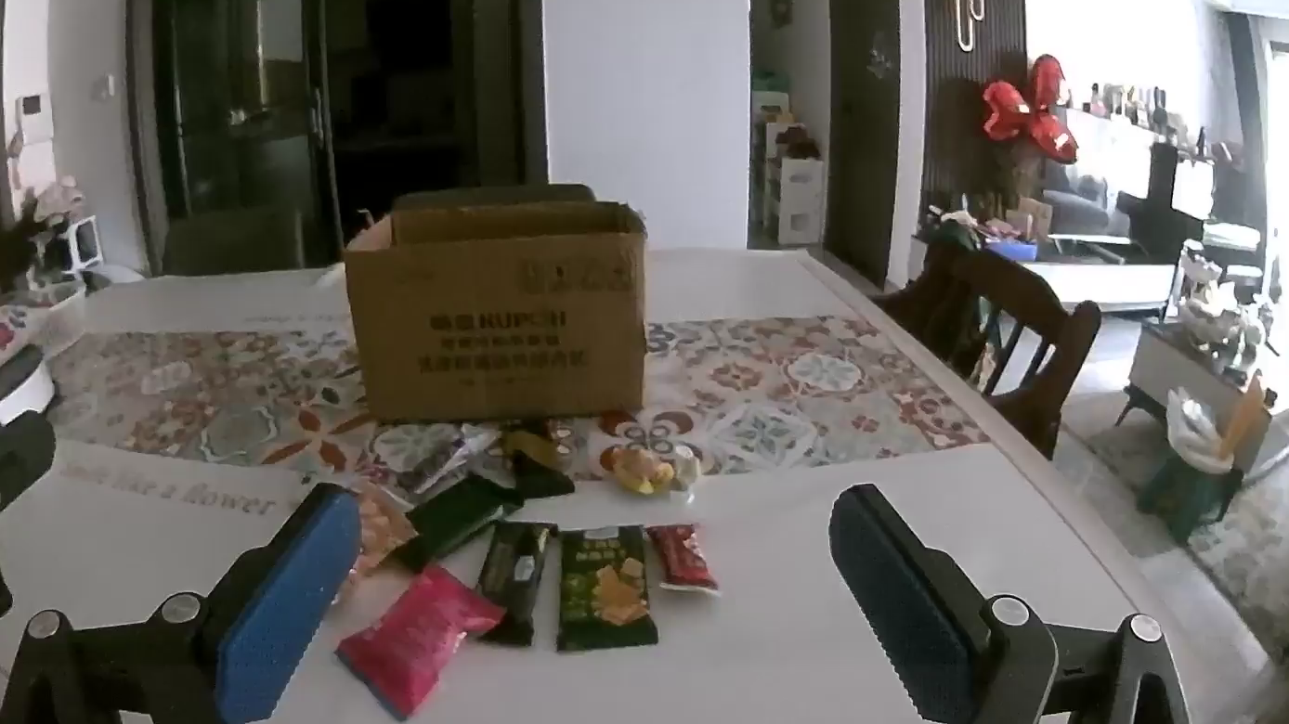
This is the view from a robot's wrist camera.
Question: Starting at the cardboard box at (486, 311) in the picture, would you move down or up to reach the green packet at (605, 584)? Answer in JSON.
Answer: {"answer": "down"}

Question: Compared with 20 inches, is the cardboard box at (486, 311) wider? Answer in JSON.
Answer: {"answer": false}

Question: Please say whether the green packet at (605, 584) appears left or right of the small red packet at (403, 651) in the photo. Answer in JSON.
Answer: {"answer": "right"}

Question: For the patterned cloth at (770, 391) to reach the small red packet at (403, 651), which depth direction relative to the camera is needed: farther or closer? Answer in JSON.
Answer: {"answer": "closer"}

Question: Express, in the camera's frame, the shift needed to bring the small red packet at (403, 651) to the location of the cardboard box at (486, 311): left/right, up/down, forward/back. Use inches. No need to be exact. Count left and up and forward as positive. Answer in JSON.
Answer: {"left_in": 0, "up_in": 6, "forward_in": 8}

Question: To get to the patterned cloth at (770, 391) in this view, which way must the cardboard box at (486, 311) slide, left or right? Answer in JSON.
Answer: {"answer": "right"}

